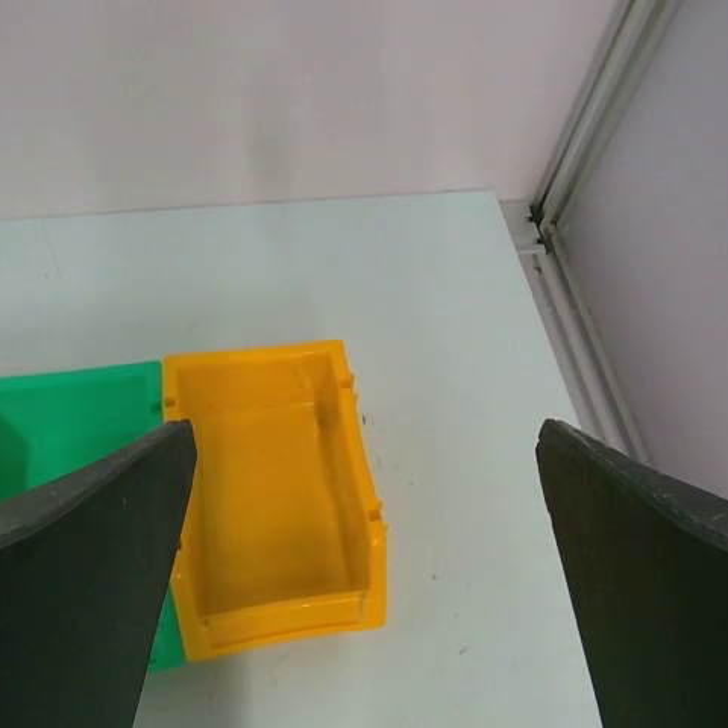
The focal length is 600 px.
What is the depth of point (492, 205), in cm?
60.2
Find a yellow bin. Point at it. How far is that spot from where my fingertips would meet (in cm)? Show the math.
Where the fingertips would meet: at (364, 435), depth ≈ 14.9 cm
Yellow bin: at (279, 561), depth ≈ 40.6 cm
Forward = object depth - fingertip depth = 40.6 - 14.9 = 25.7 cm
Right of the fingertips ≈ -6.0 cm
Down from the fingertips ≈ 11.6 cm
Distance = √(forward² + right² + down²) = √(25.7² + (-6.0)² + 11.6²) = 28.8 cm
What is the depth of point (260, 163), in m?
0.53
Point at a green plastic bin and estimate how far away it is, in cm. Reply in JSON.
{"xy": [34, 428], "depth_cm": 42.7}
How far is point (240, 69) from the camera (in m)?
0.45
